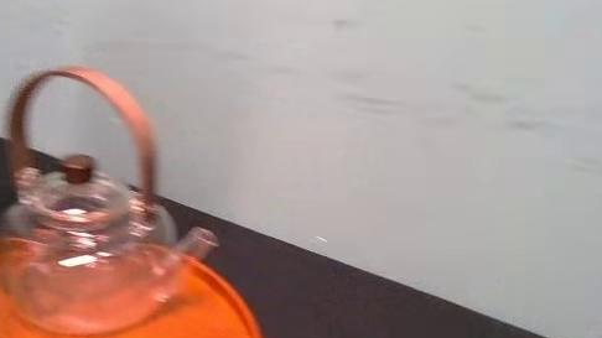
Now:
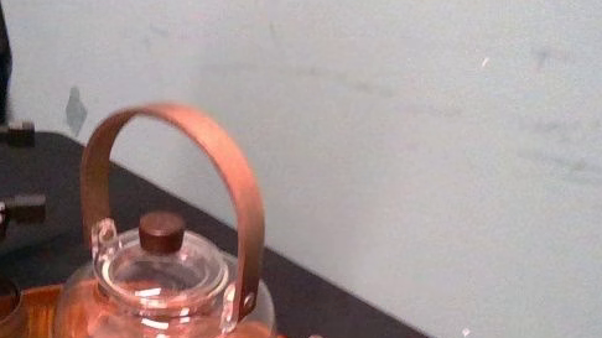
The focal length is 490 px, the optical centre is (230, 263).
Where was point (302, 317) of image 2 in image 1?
hidden
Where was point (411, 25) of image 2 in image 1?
[249, 5]
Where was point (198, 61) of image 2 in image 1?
[83, 42]
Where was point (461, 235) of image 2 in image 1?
[305, 163]
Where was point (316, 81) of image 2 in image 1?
[184, 53]
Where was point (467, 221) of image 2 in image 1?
[307, 151]
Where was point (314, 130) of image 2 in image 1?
[187, 94]
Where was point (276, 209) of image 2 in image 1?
[166, 165]
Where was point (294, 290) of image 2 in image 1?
[187, 225]
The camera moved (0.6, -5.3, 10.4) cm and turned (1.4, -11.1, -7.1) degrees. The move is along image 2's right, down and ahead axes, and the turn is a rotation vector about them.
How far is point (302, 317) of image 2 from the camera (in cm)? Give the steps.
Same point in image 1: hidden, so can't triangulate
Estimated depth: about 41.8 cm
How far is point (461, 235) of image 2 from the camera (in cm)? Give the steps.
Same point in image 1: (305, 163)
Lens distortion: small
With the camera's turn undone = (305, 163) rotated by (-1.4, 11.1, 7.1) degrees = (418, 187)
Shift in y = 187 - 235 = -48 px
Pixels from centre = 187 - 263 = -76 px
Depth = (focal length * move down - pixels from centre * move ahead) / shift = (490 * (-5.3) - (-76) * 10.4) / (-48) = (-2597 - (-790.4)) / (-48) = -1806.6 / (-48) = 37.6 cm
